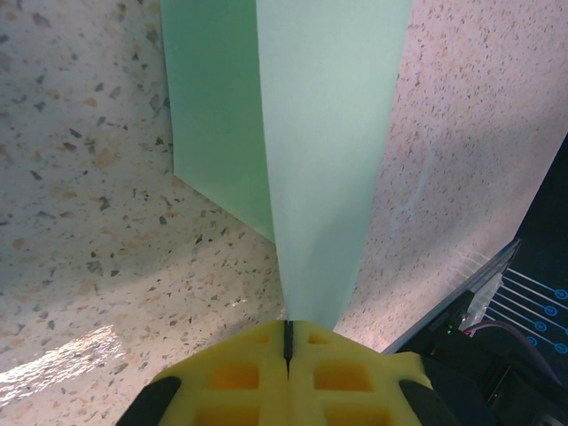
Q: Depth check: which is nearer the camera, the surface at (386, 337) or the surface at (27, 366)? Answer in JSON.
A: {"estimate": "surface at (27, 366)"}
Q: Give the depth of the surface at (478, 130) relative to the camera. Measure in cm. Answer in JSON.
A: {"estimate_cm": 23.6}
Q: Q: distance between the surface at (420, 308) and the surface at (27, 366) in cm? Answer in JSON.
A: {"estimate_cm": 32.1}
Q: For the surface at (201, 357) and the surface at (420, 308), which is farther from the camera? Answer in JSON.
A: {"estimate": "surface at (420, 308)"}
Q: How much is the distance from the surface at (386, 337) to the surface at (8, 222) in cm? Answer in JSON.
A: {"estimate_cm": 29.1}
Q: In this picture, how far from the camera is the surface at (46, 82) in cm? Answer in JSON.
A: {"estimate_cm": 6.6}
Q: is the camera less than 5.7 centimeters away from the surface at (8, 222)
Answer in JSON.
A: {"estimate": false}
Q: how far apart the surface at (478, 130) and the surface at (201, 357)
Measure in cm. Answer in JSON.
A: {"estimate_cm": 24.1}
